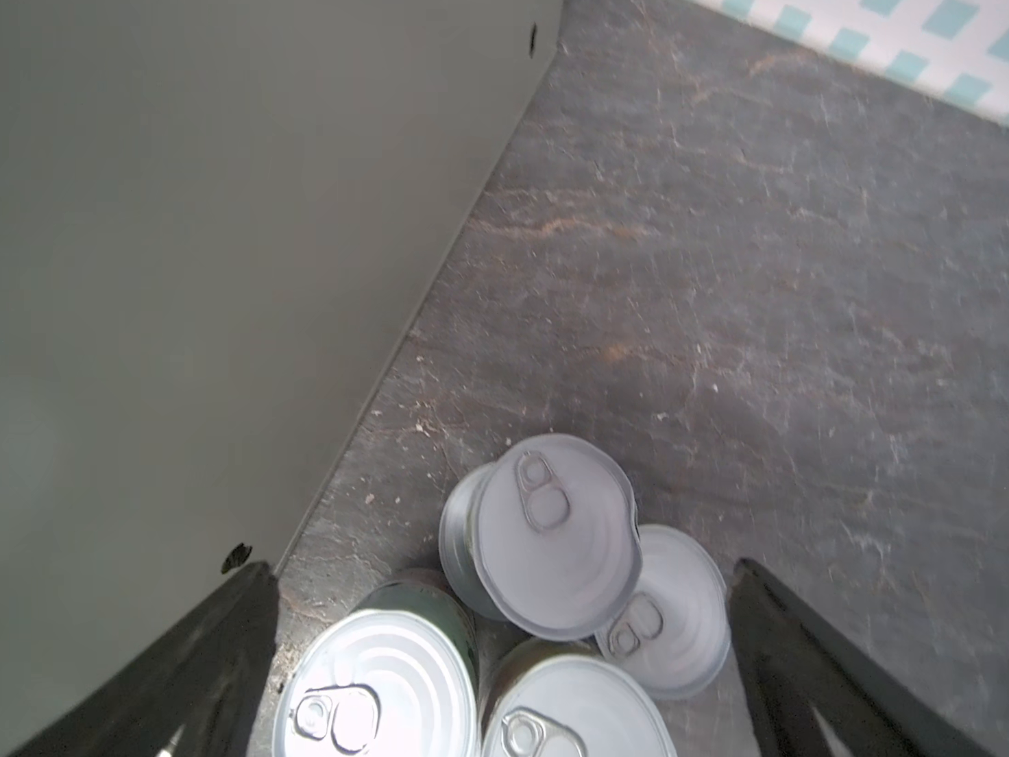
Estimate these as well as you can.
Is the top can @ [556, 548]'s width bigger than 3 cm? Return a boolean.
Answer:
true
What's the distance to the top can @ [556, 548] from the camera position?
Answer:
It's 19.3 cm away.
